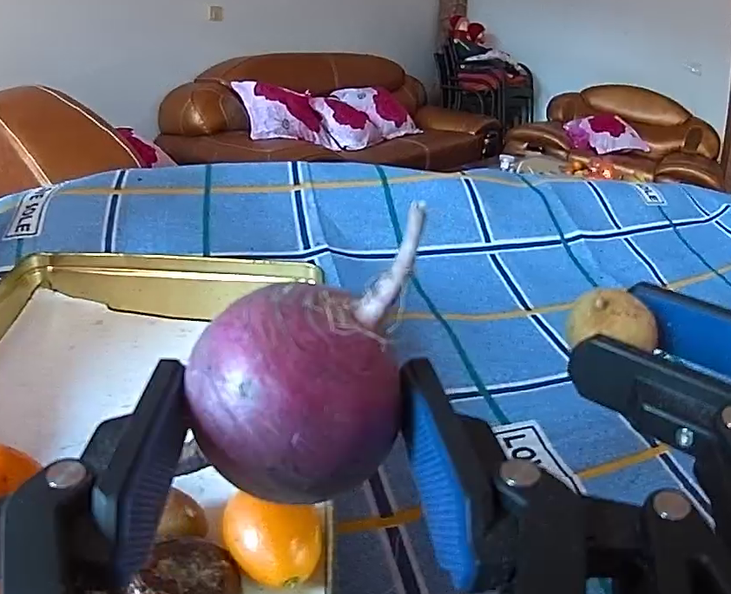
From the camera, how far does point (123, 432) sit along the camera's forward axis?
0.087 metres

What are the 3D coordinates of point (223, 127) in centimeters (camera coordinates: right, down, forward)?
(-66.8, -80.2, 236.8)

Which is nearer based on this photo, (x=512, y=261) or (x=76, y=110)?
(x=512, y=261)

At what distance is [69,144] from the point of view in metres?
1.079

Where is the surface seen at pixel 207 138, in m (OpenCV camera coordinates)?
(-0.736, -0.741, 2.327)

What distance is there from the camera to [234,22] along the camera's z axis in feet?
8.726

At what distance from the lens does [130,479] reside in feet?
0.247

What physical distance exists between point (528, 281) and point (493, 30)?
434.4cm

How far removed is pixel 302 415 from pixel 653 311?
10.9 centimetres

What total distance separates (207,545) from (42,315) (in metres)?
0.212

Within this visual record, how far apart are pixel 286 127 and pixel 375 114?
2.318ft

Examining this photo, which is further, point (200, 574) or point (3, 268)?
point (3, 268)

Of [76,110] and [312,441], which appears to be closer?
[312,441]

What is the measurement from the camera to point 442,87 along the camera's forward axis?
3995 millimetres

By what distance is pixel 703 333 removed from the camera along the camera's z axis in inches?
5.21

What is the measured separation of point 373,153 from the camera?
261.7 centimetres

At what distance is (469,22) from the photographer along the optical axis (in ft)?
12.771

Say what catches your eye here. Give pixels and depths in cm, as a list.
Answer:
- purple root vegetable (296, 395): 9.5 cm
